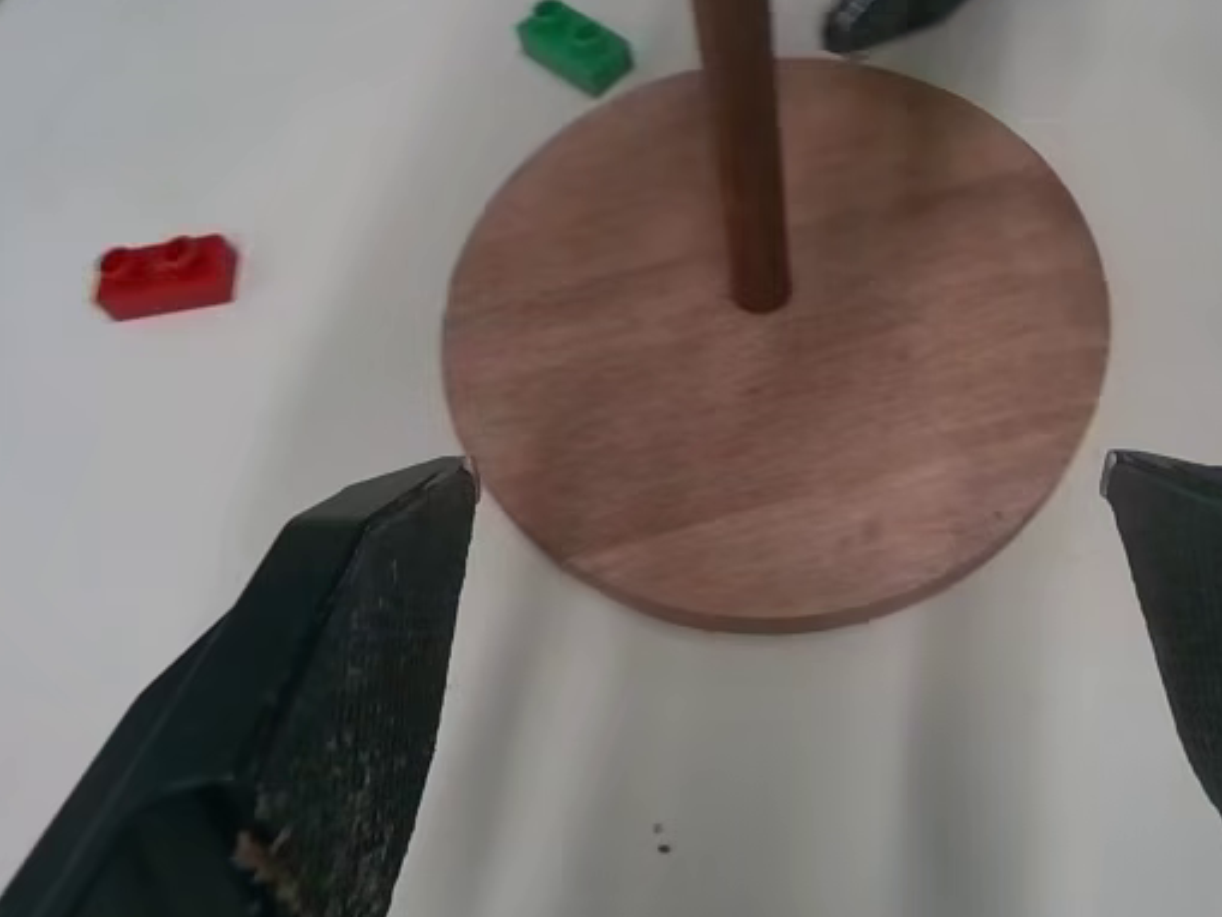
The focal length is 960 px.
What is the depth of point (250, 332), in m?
0.23
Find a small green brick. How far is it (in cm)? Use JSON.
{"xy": [577, 44], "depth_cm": 25.0}
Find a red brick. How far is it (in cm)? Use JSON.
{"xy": [166, 272], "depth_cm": 23.1}
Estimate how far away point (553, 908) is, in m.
0.16
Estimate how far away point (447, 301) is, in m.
0.21
